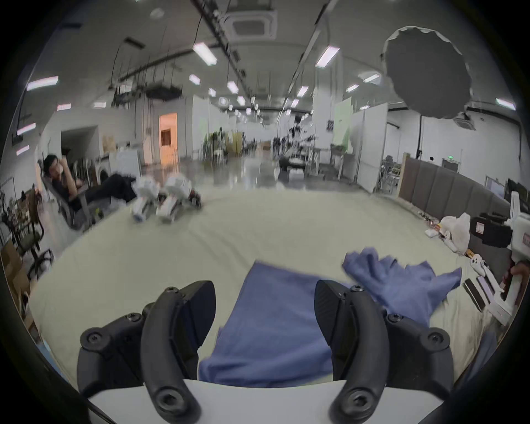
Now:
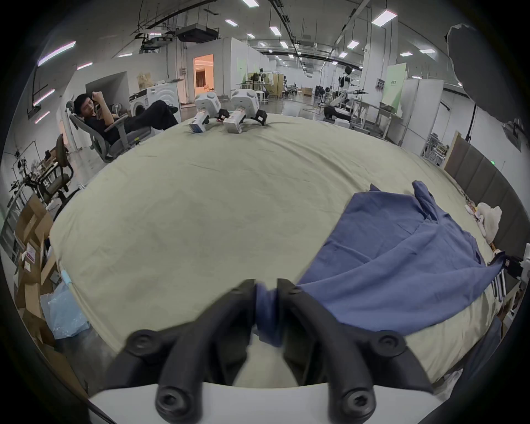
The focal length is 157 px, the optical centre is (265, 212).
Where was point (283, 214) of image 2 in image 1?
hidden
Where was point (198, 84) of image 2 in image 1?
[164, 143]
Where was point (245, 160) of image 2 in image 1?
[165, 262]
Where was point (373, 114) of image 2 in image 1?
[326, 157]
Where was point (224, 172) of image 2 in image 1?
[146, 278]
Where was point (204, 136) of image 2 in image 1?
[141, 228]
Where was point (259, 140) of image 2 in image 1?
[183, 233]
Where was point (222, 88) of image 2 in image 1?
[184, 149]
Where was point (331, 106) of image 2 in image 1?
[285, 157]
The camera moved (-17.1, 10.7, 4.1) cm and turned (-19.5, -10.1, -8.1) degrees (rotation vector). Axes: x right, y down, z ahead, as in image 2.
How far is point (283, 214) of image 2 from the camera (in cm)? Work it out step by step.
In image 1: hidden, so can't triangulate
Depth ≈ 26.8 cm
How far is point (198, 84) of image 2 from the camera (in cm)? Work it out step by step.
In image 1: (164, 143)
Lens distortion: too large to triangulate
Depth ≈ 479.5 cm
